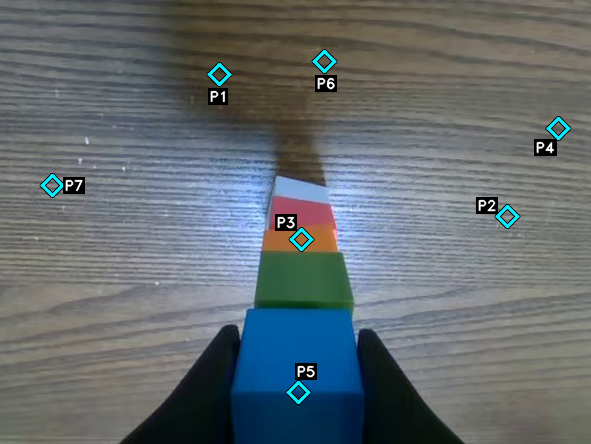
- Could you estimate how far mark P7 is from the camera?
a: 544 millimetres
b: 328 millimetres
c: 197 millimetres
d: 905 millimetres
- c: 197 millimetres
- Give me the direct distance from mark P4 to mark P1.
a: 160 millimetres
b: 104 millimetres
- a: 160 millimetres
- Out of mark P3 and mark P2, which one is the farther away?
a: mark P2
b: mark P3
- a: mark P2
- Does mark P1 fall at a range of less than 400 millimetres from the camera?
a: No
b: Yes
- b: Yes
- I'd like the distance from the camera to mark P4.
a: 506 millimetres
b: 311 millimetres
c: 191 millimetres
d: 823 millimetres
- c: 191 millimetres
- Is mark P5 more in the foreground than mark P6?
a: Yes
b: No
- a: Yes
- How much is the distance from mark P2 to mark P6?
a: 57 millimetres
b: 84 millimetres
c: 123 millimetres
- c: 123 millimetres
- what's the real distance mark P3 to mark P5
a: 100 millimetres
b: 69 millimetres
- b: 69 millimetres
